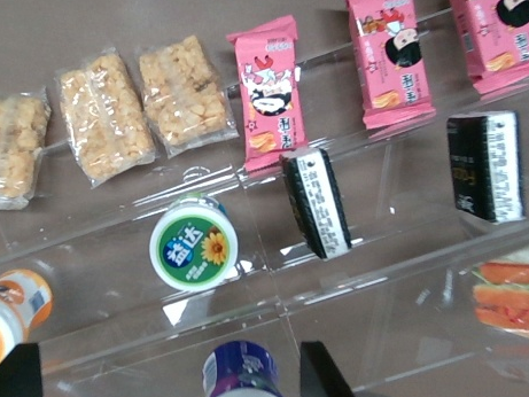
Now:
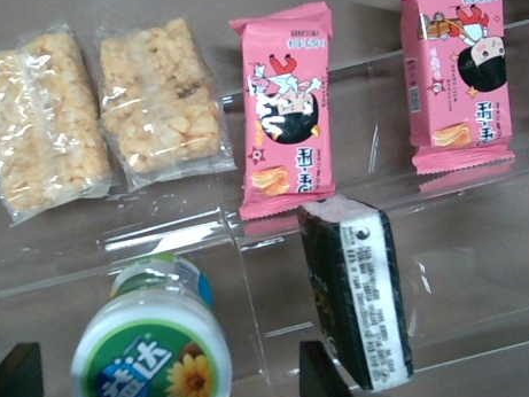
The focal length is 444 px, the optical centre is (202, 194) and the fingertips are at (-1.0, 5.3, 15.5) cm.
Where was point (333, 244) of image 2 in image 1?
[294, 171]
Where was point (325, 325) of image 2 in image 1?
[300, 227]
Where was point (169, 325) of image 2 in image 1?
[201, 217]
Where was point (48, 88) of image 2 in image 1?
[107, 93]
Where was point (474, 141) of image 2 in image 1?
[402, 102]
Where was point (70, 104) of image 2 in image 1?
[124, 103]
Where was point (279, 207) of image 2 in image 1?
[271, 160]
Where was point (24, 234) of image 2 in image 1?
[99, 196]
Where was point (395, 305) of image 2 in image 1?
[336, 205]
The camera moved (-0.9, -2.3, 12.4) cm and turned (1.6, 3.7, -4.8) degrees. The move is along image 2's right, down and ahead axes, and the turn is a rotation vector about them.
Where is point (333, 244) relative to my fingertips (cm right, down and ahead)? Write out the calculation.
In image 1: (294, 171)
Lens distortion: small
Corrected for the turn = (294, 171) rotated by (-1.6, -3.7, 4.8) degrees = (265, 190)
Shift in x = 265 - 333 = -68 px
Pixels from centre = 265 - 202 = 63 px
Depth = (focal length * move right - pixels from centre * move ahead) / shift = (444 * (-0.9) - 63 * 12.4) / (-68) = (-399.6 - 781.2) / (-68) = -1180.8 / (-68) = 17.4 cm
Right of the camera = (x - centre x) * depth / focal length = (333 - 202) * 17.4 / 444 = 5.1 cm
Down from the camera = (y - centre y) * depth / focal length = (244 - 194) * 17.4 / 444 = 2.0 cm
Offset = (right, down, depth) - fingertips = (5.1, 2.0, 17.4) - (-1.0, 5.3, 15.5) = (6.1, -3.3, 1.9) cm
Between the fingers? no
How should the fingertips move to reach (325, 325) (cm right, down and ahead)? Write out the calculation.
In image 1: (300, 227)
Lens distortion: small
Corrected for the turn = (300, 227) rotated by (-1.6, -3.7, 4.8) degrees = (267, 246)
Shift in y = 246 - 325 = -79 px
Pixels from centre = 246 - 194 = 52 px
Depth = (focal length * move down - pixels from centre * move ahead) / shift = (444 * (-2.3) - 52 * 12.4) / (-79) = (-1021.2 - 644.8) / (-79) = -1666 / (-79) = 21.1 cm
Right of the camera = (x - centre x) * depth / focal length = (325 - 202) * 21.1 / 444 = 5.8 cm
Down from the camera = (y - centre y) * depth / focal length = (325 - 194) * 21.1 / 444 = 6.2 cm
Offset = (right, down, depth) - fingertips = (5.8, 6.2, 21.1) - (-1.0, 5.3, 15.5) = (6.8, 0.9, 5.6) cm
Between the fingers? no
